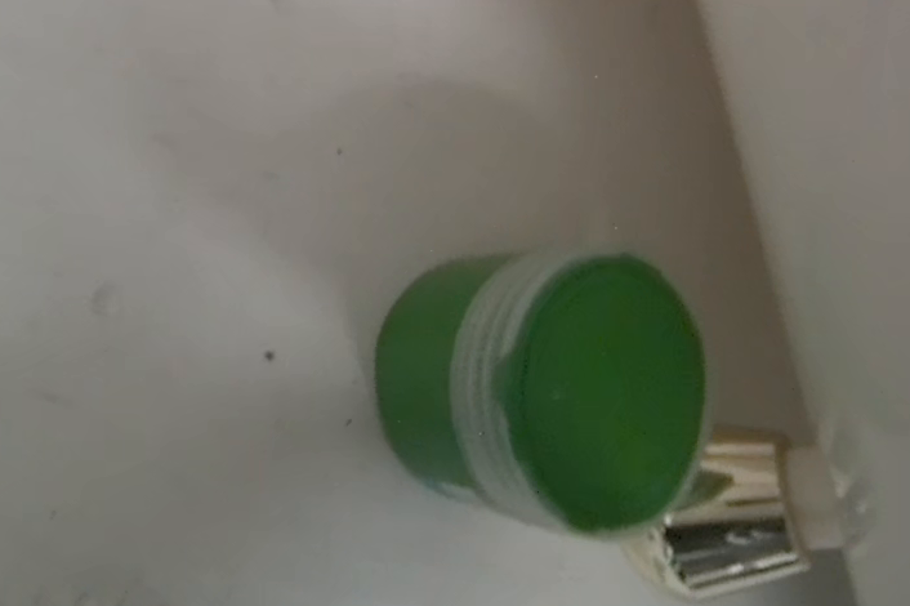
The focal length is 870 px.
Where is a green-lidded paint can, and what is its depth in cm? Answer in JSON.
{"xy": [542, 369], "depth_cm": 9.6}
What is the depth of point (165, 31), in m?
0.112
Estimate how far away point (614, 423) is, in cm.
9.9
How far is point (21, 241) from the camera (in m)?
0.102
